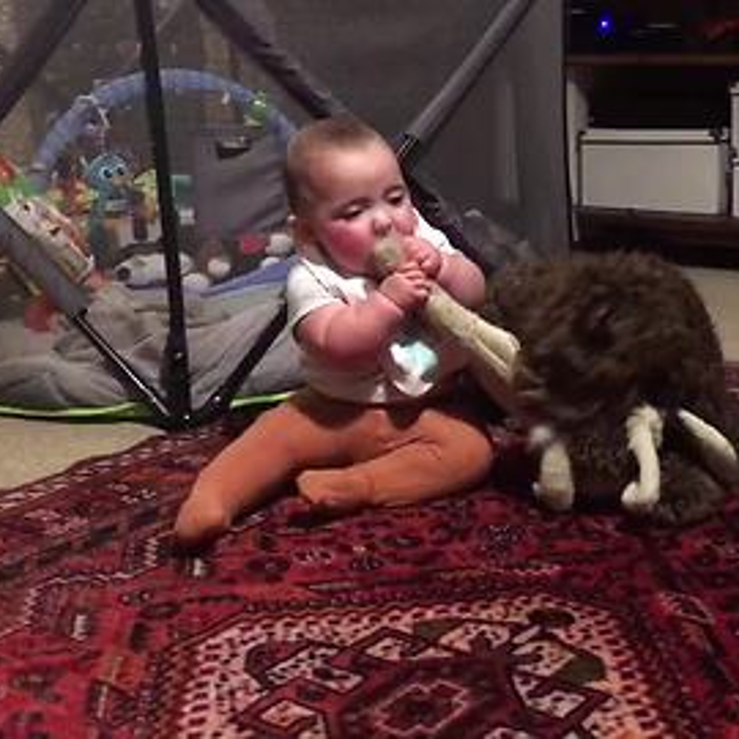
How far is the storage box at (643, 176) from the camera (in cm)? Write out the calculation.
Endpoints: (578, 168), (728, 172)
Actual span ≈ 32.9 cm
Span in the image = √((728 - 578)² + (172 - 168)²) = 150 px
Focal length ≈ 1200 px
Depth = focal length × actual span / span in the image = 1200 × 32.9 / 150 = 263.2 cm
